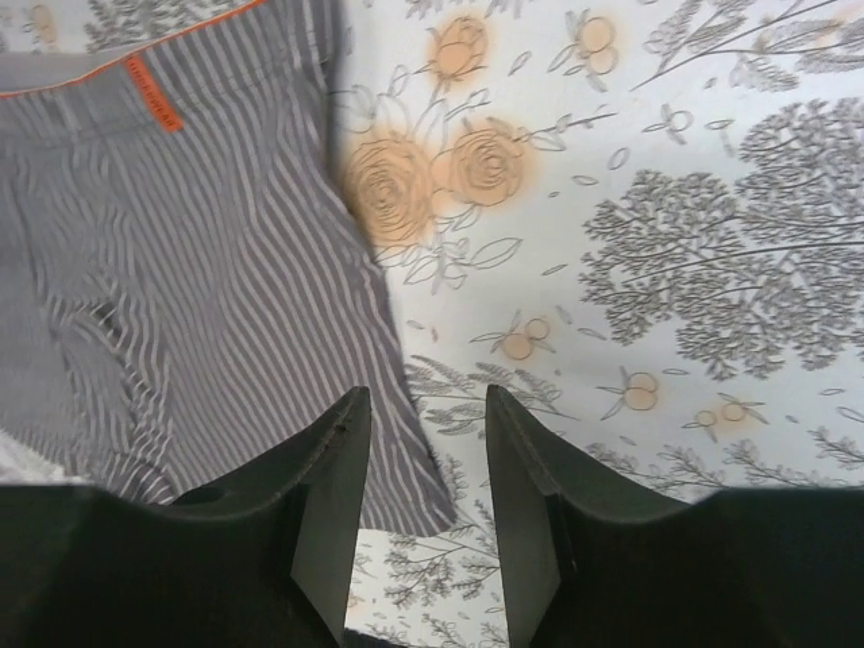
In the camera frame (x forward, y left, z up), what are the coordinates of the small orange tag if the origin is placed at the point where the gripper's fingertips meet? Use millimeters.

(85, 121, 121)

